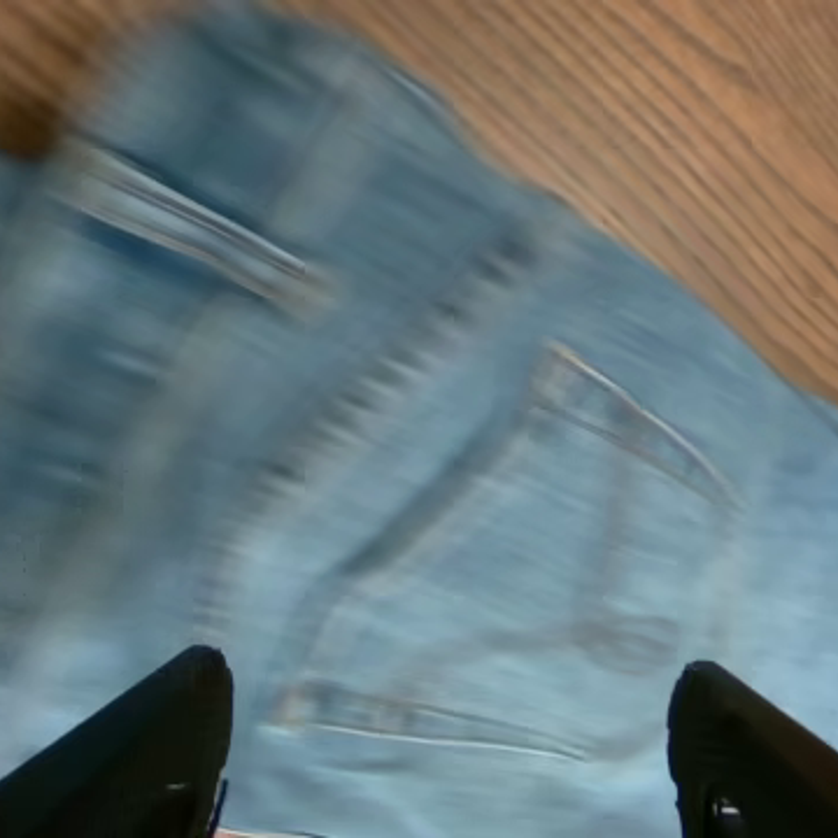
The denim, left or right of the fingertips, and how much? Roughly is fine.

37 mm left

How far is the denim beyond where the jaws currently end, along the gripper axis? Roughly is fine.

148 mm

